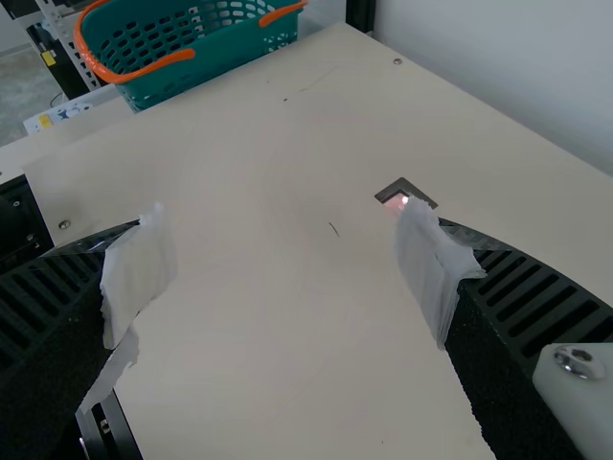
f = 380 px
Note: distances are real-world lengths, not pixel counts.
| straight-line distance the spot at pixel x=378, y=249 to the spot at pixel x=583, y=41 | 0.356 meters |
| straight-line distance the spot at pixel x=356, y=272 to the spot at pixel x=145, y=122 | 0.412 meters |
| straight-line distance the spot at pixel x=333, y=255 to the spot at pixel x=548, y=263 | 0.233 meters |
| viewer distance to the spot at pixel x=333, y=255 | 0.430 meters |
| estimated depth of the spot at pixel x=356, y=272 | 0.416 meters |
| the spot at pixel x=583, y=41 depth from viewpoint | 0.450 meters |
| the spot at pixel x=145, y=122 observed depth | 0.585 meters |
